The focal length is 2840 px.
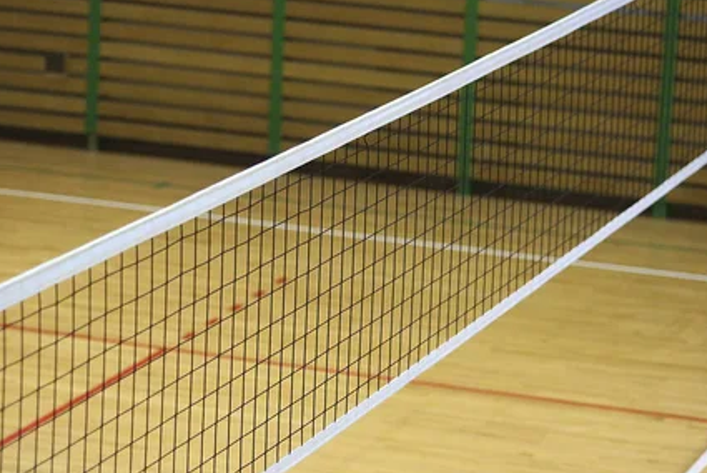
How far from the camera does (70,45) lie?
2142 cm

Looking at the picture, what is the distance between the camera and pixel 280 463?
871 cm

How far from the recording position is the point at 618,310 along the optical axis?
51.3 feet

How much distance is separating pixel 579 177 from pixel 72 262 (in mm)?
12879

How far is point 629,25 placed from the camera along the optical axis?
19.2 metres

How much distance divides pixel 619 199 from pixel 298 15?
9.14 feet

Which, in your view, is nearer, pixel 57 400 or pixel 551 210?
pixel 57 400

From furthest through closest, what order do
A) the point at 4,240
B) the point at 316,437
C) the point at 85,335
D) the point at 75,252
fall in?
the point at 4,240
the point at 85,335
the point at 316,437
the point at 75,252

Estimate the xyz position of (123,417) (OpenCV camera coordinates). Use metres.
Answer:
(-1.00, 0.78, 12.33)

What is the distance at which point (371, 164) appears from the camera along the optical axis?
2035 cm

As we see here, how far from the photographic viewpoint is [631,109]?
19.4 meters

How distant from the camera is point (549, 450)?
12.1 metres

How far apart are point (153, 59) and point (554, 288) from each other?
5.76m

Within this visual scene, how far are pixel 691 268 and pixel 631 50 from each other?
258 cm

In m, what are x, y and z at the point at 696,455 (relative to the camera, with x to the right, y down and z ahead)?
(1.46, 0.93, 12.12)

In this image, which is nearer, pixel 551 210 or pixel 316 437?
pixel 316 437

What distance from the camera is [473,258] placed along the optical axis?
17.2m

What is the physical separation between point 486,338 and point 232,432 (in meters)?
2.89

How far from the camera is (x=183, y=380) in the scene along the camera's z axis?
523 inches

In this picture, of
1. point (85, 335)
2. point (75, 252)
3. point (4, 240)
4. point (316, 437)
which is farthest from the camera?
point (4, 240)

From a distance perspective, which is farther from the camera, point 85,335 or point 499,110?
point 499,110

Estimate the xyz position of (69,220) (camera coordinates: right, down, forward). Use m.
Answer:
(-1.79, -0.10, 17.92)

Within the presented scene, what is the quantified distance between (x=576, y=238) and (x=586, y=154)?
7.40 feet
